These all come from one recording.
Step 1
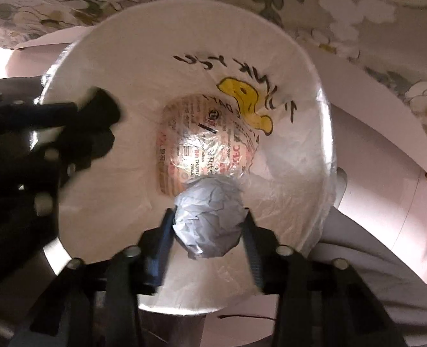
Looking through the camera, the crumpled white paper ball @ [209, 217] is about 10 centimetres away.
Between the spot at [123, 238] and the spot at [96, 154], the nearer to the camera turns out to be the spot at [96, 154].
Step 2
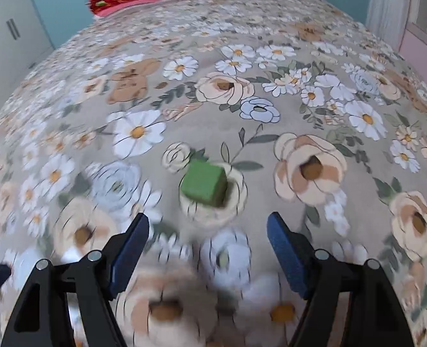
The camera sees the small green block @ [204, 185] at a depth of 16 centimetres.
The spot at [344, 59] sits 30 centimetres from the camera.
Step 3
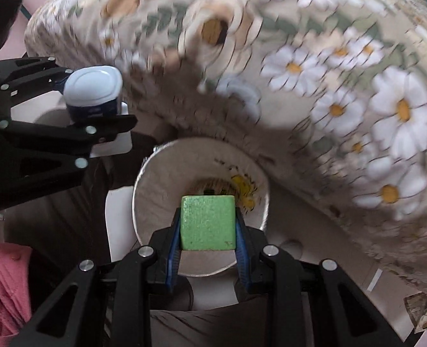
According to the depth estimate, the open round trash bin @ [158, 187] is 43 centimetres from the camera.
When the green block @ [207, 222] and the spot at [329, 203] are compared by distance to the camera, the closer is the green block @ [207, 222].
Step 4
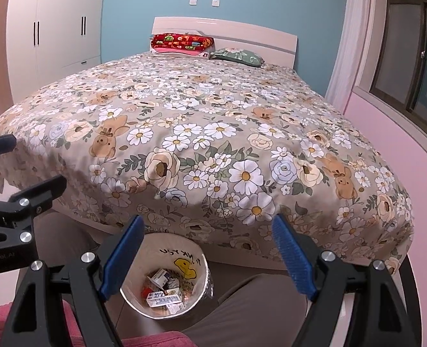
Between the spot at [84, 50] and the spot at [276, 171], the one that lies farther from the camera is the spot at [84, 50].
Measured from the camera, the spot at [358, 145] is 59 centimetres away.
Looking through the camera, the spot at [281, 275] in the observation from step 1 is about 7 centimetres away.
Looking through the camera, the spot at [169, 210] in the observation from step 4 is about 45 centimetres away.
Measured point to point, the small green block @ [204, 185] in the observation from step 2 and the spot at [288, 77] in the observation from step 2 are 23 centimetres apart.
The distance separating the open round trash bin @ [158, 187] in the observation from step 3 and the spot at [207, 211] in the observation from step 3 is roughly 35 centimetres.
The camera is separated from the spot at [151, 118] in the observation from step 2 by 24 centimetres.
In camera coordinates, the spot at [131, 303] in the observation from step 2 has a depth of 13 centimetres.
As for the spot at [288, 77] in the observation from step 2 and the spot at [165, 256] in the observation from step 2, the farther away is the spot at [288, 77] in the observation from step 2.
